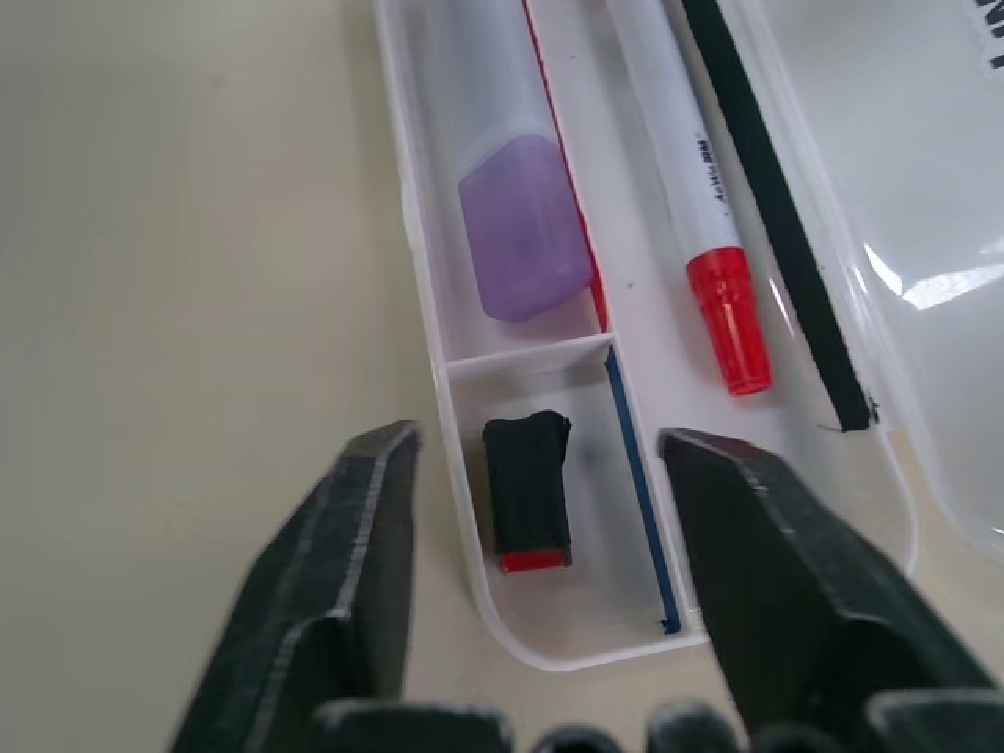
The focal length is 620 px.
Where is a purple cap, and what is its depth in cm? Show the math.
Position in the image: (505, 178)
Opposite edges: (502, 146), (544, 313)
Size in pixels = √((544 − 502)² + (313 − 146)²) = 172 px
Physical size ≈ 3.9 cm
Distance from the camera = focal length × physical size ÷ size in pixels = 620 × 3.9 ÷ 172 = 14.1 cm
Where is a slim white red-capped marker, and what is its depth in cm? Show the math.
Position in the image: (694, 187)
Opposite edges: (669, 201), (723, 185)
Size in pixels = √((723 − 669)² + (201 − 185)²) = 56 px
Physical size ≈ 1.2 cm
Distance from the camera = focal length × physical size ÷ size in pixels = 620 × 1.2 ÷ 56 = 13.3 cm
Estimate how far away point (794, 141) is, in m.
0.146
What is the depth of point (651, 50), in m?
0.157
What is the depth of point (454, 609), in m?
0.125
